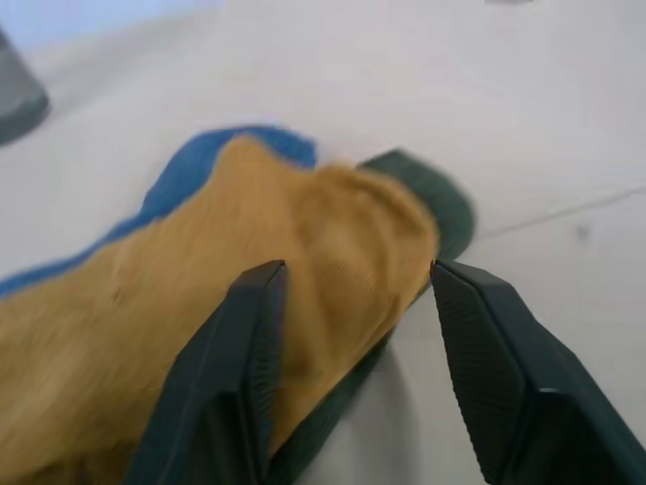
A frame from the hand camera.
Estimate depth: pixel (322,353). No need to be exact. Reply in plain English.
The depth of pixel (322,353) is 108 mm.
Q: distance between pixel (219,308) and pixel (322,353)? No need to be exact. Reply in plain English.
Measured in 3D, the distance from pixel (219,308) to pixel (322,353) is 43 mm.
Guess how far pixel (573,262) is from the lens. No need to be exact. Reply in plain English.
Looking through the camera, pixel (573,262) is about 146 mm away.
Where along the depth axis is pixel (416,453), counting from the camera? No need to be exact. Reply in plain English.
Relative to the camera, pixel (416,453) sits at a depth of 108 mm.
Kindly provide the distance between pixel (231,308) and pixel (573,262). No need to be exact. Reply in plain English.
The distance separating pixel (231,308) and pixel (573,262) is roughly 132 mm.
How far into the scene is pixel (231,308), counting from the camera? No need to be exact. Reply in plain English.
From the look of it, pixel (231,308) is 73 mm from the camera.
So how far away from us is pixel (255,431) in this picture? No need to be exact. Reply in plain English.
Pixel (255,431) lies at roughly 65 mm from the camera.
